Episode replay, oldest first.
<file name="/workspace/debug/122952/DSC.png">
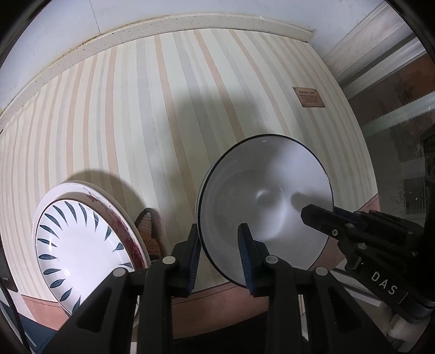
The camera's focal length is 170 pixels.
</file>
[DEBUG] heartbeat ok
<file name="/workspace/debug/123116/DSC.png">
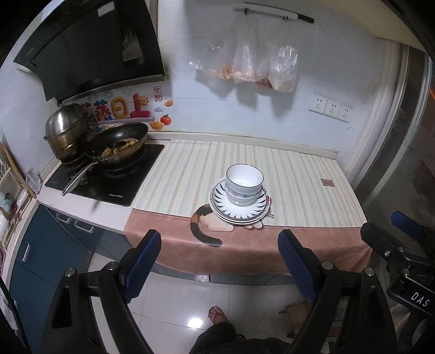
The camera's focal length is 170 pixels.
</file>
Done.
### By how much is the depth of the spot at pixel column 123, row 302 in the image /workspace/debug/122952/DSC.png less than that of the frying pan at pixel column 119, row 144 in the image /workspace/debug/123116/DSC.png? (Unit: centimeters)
62.9

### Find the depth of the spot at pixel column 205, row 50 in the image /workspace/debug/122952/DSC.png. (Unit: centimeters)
24.4

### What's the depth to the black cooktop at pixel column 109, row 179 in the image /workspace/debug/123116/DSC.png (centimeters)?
63.5

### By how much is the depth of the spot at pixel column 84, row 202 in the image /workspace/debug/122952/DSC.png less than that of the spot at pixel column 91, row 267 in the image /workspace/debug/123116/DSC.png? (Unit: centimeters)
82.4

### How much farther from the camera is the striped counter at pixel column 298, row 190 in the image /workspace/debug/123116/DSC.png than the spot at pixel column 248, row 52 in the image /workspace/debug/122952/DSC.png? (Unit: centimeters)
39.1

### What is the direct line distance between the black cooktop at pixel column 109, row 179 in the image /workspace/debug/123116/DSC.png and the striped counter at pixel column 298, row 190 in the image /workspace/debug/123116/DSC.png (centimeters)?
83.4

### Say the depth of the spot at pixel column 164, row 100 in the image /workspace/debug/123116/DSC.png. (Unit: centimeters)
73.5

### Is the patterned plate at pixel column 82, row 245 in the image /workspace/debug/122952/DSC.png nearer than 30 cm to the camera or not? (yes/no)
Yes.

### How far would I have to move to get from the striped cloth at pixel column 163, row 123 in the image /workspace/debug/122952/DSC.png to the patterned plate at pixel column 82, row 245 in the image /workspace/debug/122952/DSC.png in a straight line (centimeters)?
21.7

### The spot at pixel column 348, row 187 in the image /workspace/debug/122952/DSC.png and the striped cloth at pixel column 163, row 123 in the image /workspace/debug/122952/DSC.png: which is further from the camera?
spot at pixel column 348, row 187 in the image /workspace/debug/122952/DSC.png

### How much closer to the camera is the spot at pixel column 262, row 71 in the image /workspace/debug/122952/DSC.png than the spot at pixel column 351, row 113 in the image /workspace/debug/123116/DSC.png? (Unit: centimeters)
38.2

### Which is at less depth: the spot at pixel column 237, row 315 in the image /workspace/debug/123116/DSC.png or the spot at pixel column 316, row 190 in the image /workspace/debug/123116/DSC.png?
spot at pixel column 316, row 190 in the image /workspace/debug/123116/DSC.png

